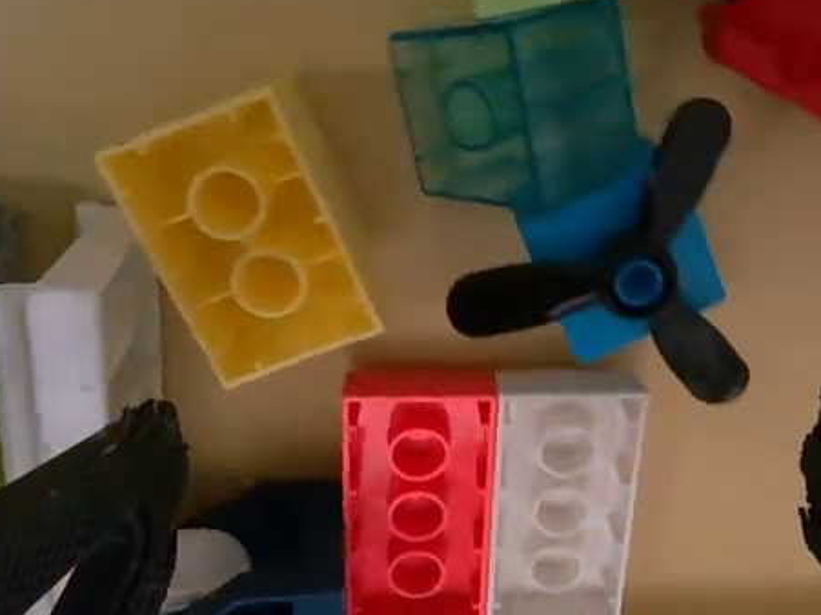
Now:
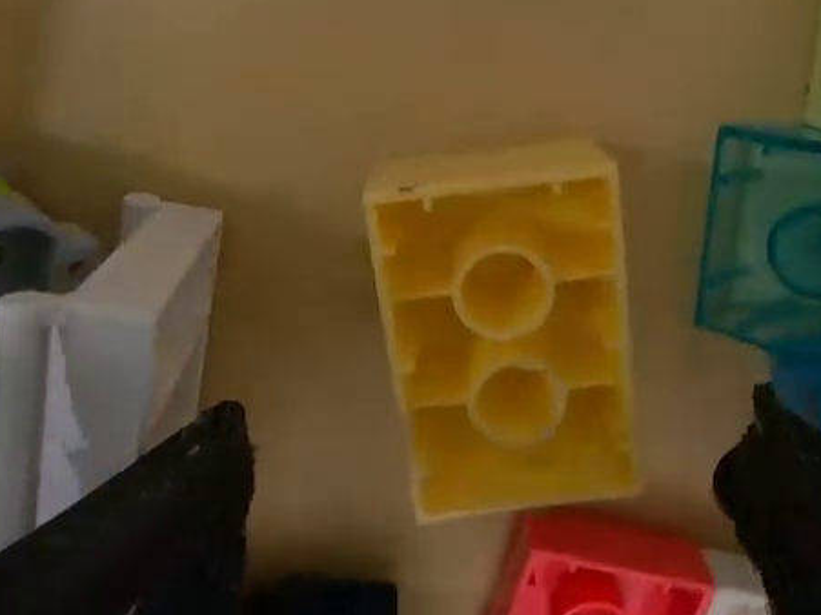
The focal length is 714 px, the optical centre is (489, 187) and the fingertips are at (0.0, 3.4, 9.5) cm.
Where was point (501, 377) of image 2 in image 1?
[251, 267]
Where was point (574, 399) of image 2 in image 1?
[313, 271]
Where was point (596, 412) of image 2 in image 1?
[341, 277]
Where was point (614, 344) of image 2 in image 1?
[321, 222]
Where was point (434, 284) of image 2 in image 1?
[187, 212]
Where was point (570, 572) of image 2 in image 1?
[393, 410]
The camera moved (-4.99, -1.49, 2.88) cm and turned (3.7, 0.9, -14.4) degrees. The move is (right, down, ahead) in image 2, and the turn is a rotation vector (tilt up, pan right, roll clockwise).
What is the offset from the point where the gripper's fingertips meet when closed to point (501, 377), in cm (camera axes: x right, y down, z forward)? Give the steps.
In image 1: (251, 267)
Lens distortion: small
With the camera's turn undone = (251, 267) rotated by (-3.7, -0.9, 14.4) degrees = (219, 250)
Parallax in x = 219 - 501 = -282 px
Pixels from centre = 219 - 489 = -270 px
Depth = (focal length × move right - pixels from centre × move ahead) / parallax = (714 × (-4.99) - (-270) × 2.88) / (-282) = (-3562.86 - (-777.6)) / (-282) = -2785.26 / (-282) = 9.9 cm
Right of the camera = (x - centre x) × depth / focal length = (501 - 489) × 9.9 / 714 = 0.2 cm
Down from the camera = (y - centre y) × depth / focal length = (377 - 187) × 9.9 / 714 = 2.6 cm
Offset = (right, down, depth) - fingertips = (0.2, 2.6, 9.9) - (0.0, 3.4, 9.5) = (0.2, -0.8, 0.4) cm
Would closing now pinch that exact spot? maybe
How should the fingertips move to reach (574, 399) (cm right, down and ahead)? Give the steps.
In image 1: (313, 271)
Lens distortion: small
With the camera's turn undone = (313, 271) rotated by (-3.7, -0.9, 14.4) degrees = (278, 270)
Parallax in x = 278 - 574 = -296 px
Pixels from centre = 278 - 489 = -211 px
Depth = (focal length × move right - pixels from centre × move ahead) / parallax = (714 × (-4.99) - (-211) × 2.88) / (-296) = (-3562.86 - (-607.68)) / (-296) = -2955.18 / (-296) = 10.0 cm
Right of the camera = (x - centre x) × depth / focal length = (574 - 489) × 10.0 / 714 = 1.2 cm
Down from the camera = (y - centre y) × depth / focal length = (399 - 187) × 10.0 / 714 = 3.0 cm
Offset = (right, down, depth) - fingertips = (1.2, 3.0, 10.0) - (0.0, 3.4, 9.5) = (1.2, -0.4, 0.5) cm
Would closing now pinch that exact spot? maybe
